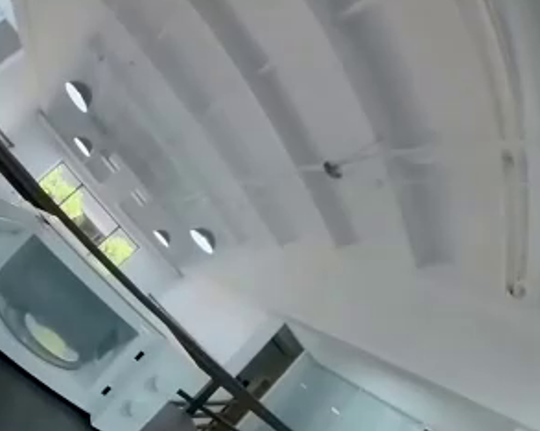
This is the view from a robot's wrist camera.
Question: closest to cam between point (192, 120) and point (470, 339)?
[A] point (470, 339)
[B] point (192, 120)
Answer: [A]

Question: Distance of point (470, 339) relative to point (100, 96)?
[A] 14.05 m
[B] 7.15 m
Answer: [B]

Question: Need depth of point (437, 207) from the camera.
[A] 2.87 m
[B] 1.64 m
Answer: [A]

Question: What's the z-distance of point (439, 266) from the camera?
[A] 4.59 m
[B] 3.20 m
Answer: [B]

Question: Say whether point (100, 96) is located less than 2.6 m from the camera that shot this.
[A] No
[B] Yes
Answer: [A]

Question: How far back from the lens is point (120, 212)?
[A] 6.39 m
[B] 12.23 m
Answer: [A]

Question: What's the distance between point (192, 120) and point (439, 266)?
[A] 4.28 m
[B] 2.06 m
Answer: [A]

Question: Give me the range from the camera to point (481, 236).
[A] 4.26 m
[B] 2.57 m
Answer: [B]

